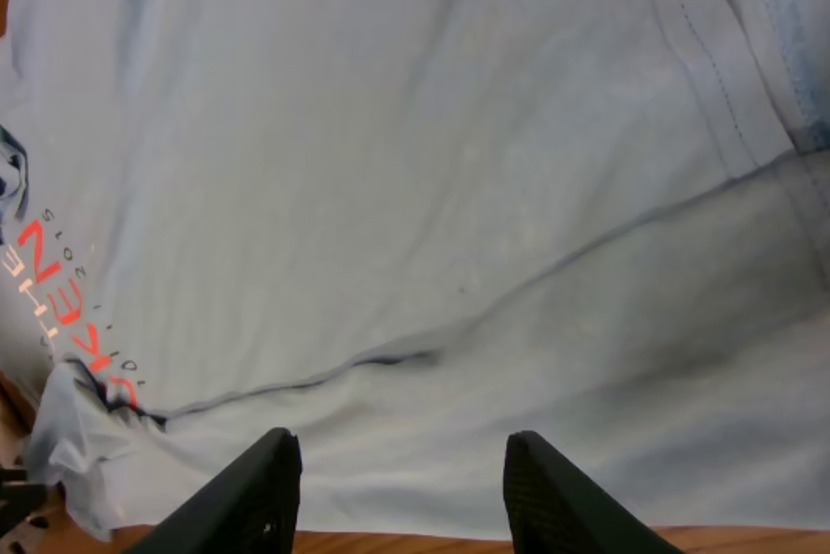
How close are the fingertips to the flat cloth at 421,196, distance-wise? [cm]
13.0 cm

